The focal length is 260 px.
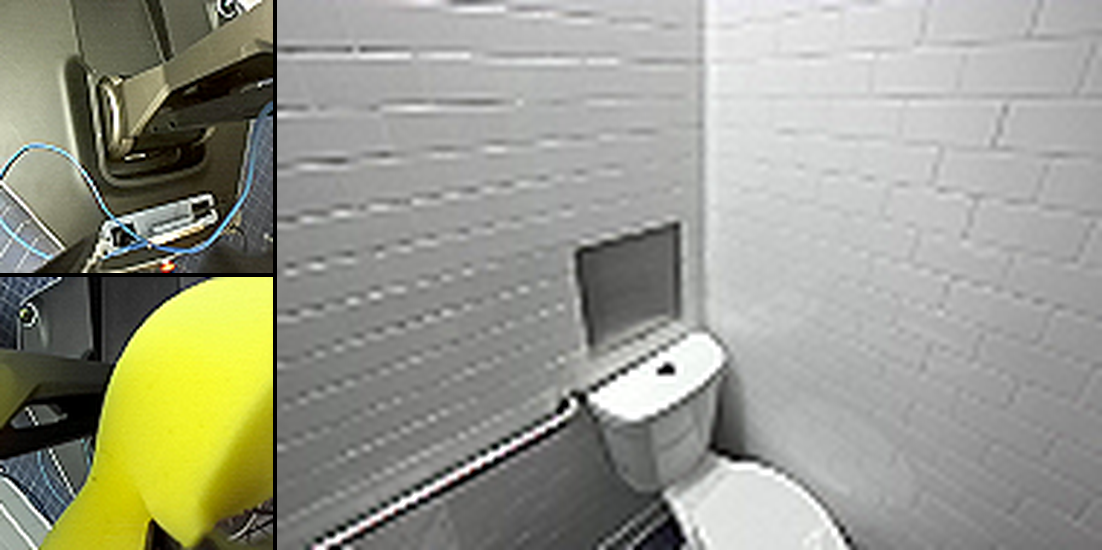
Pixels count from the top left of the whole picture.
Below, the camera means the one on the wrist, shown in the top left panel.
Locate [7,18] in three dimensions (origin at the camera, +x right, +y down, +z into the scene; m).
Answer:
(-0.205, -0.186, 0.413)

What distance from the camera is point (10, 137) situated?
1.202 ft

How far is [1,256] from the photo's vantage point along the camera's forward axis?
24.19 inches

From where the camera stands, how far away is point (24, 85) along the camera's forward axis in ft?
1.29

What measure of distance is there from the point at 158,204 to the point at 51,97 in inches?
9.76

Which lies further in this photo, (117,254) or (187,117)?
(117,254)

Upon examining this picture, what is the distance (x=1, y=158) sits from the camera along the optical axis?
0.35m

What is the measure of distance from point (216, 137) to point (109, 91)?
254mm

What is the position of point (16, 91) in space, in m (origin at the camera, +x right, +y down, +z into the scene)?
(-0.179, -0.067, 0.386)

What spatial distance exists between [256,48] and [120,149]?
8.81 inches

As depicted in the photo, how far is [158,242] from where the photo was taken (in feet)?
1.29

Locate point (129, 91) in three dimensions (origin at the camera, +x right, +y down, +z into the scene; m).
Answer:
(-0.009, -0.058, 0.339)

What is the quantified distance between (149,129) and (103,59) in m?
0.22

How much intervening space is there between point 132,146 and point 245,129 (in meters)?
0.29

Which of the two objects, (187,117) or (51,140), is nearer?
(187,117)

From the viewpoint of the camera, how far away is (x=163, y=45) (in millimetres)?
557

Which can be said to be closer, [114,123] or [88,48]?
[114,123]

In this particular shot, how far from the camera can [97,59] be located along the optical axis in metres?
0.50

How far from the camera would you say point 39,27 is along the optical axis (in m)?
0.43

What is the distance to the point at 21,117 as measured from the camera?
0.38 metres

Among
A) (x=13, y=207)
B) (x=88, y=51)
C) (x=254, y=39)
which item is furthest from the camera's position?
(x=13, y=207)

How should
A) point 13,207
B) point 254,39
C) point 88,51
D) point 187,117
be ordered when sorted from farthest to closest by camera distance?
1. point 13,207
2. point 88,51
3. point 187,117
4. point 254,39

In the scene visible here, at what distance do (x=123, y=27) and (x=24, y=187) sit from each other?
1.227ft
